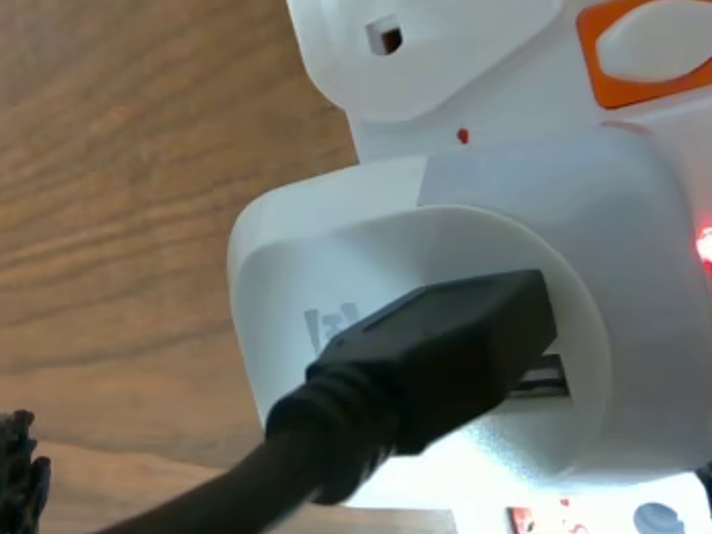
(1) wrist cam: the white adapter located at (569, 209) above or below the jaws' center line, how far
(Unit: m)
Solution: You need 0.040 m up.
(2) The gripper must shift which way to line up with the white adapter located at (569, 209), left or right?
Solution: Right for the white adapter located at (569, 209).
(3) Give the depth of the white adapter located at (569, 209) relative to the camera. (Unit: m)
Solution: 0.074 m from the camera.
